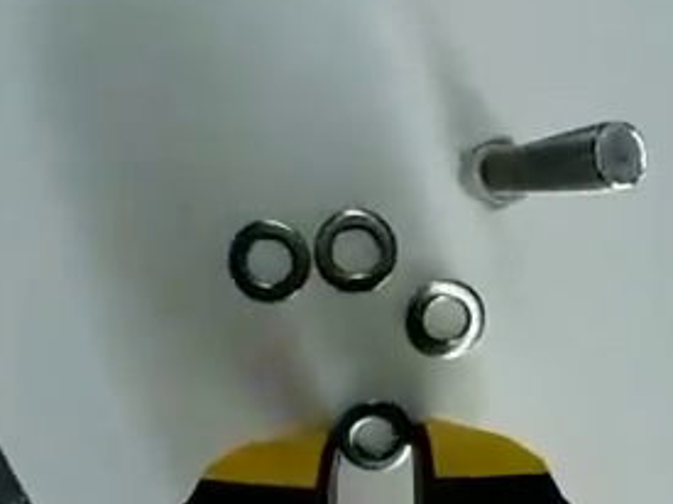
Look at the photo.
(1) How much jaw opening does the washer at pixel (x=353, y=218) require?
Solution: 20 mm.
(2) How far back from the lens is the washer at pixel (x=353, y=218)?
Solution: 122 mm.
